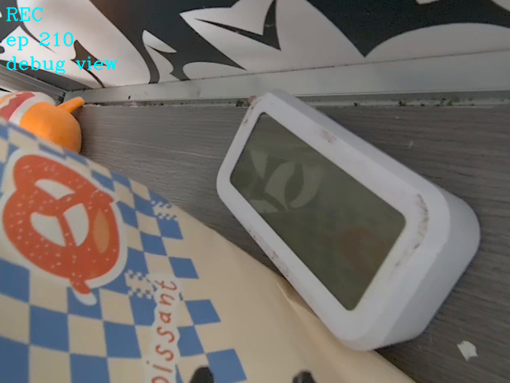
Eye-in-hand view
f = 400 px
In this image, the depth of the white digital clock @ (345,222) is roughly 7.1 inches.
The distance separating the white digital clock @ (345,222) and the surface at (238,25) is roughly 6.6 inches.
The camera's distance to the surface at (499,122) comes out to 7.4 inches.
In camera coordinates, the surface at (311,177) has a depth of 7.8 inches.
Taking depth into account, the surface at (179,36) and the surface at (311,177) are 8.0 inches apart.
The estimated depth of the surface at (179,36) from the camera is 13.2 inches.
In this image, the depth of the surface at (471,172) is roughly 7.5 inches.
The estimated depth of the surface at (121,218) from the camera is 6.7 inches.
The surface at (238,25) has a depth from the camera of 11.0 inches.
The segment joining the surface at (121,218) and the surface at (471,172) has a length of 6.4 inches.
